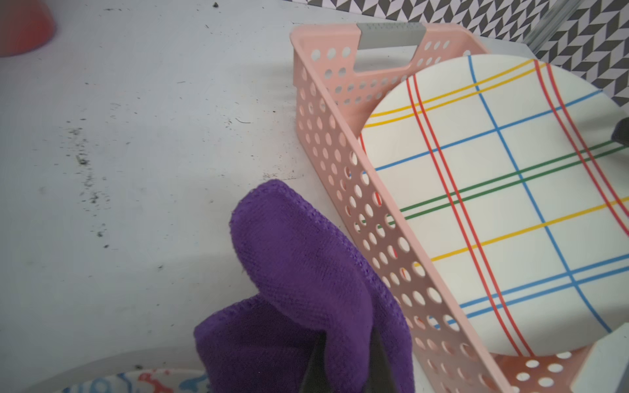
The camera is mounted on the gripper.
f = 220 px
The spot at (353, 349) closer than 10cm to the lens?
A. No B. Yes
B.
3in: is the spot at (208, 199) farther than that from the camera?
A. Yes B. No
A.
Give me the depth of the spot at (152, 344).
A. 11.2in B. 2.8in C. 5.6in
C.
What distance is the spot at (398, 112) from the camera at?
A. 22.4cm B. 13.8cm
A.
